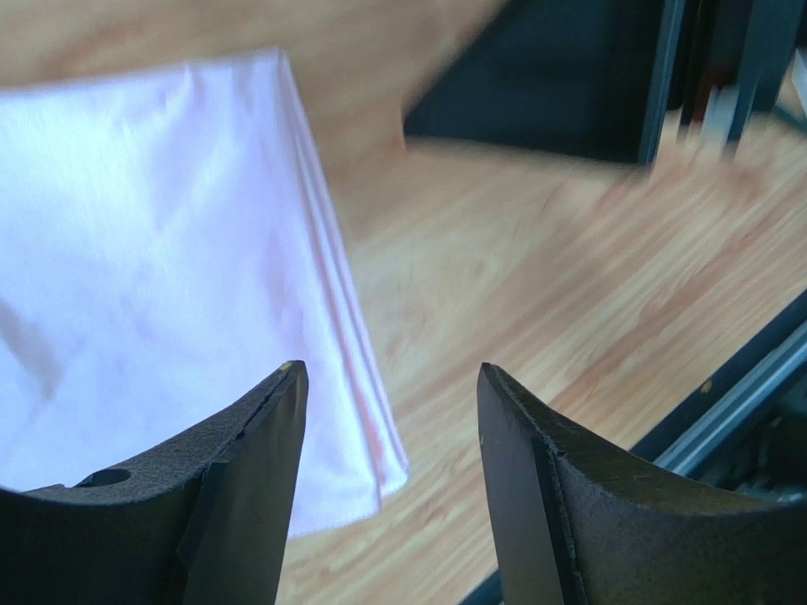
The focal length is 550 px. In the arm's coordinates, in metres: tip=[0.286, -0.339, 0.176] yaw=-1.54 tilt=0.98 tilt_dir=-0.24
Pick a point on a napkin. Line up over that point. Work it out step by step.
Napkin: pixel (76, 252)
Where the gripper would land: (286, 356)
Error right in the picture: about -0.101 m
Error up in the picture: about 0.049 m
Picture right, in the arm's axes = (cos(yaw), sin(yaw)) = (cos(-1.54), sin(-1.54)) = (0.031, -1.000)
Picture up, in the arm's axes = (-sin(yaw), cos(yaw)) = (1.000, 0.031)
Move = error right * picture right + error up * picture up = -0.101 * (0.031, -1.000) + 0.049 * (1.000, 0.031) = (0.046, 0.103) m
New position = tip + move = (0.286, -0.339) + (0.046, 0.103) = (0.332, -0.236) m
Distance to move = sqrt(0.046^2 + 0.103^2) = 0.113 m
Lined up before moving (within 0.02 m)? 0.113 >= 0.02, so no
